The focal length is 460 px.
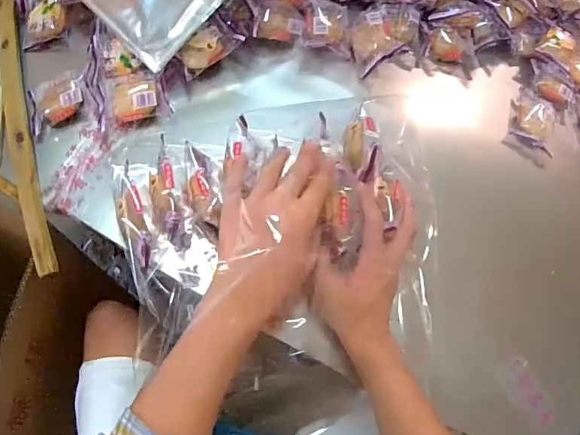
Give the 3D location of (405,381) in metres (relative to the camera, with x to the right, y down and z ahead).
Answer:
(0.105, 0.150, 0.396)

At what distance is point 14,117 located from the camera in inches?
19.17

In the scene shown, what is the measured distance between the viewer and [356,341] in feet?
1.367

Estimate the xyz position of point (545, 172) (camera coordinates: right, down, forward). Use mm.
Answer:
(363, -72, 590)

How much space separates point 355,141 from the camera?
1.593 ft

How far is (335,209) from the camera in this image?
45.1 cm

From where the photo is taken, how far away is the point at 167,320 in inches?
16.37

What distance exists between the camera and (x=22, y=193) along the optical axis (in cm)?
46.3

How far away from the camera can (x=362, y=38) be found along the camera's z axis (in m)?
0.565

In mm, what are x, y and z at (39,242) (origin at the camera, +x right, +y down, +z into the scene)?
(-274, 22, 451)

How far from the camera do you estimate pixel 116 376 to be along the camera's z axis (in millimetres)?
482

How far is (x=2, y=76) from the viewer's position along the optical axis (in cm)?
50.8
